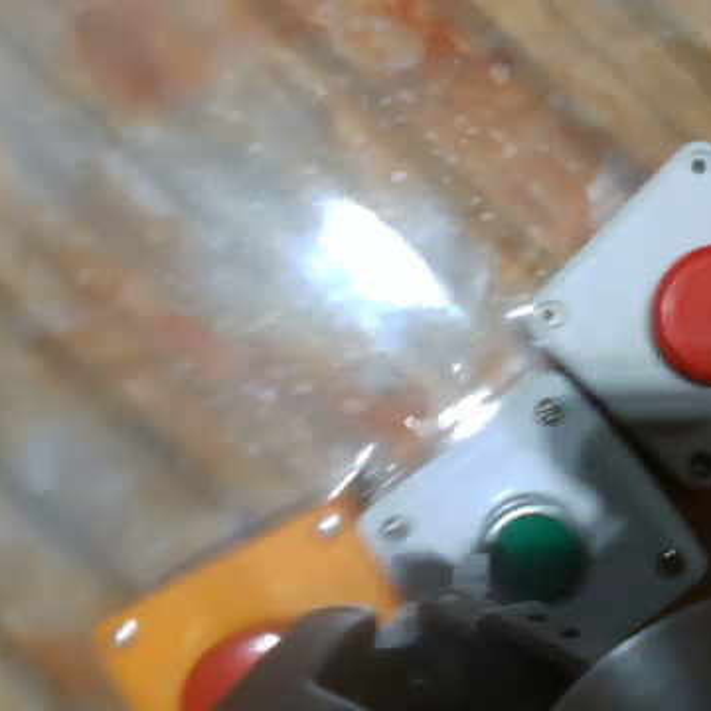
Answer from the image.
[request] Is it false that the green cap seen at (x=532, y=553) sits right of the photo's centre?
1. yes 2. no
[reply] 2
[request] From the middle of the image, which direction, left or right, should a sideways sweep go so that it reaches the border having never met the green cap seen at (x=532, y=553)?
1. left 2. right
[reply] 1
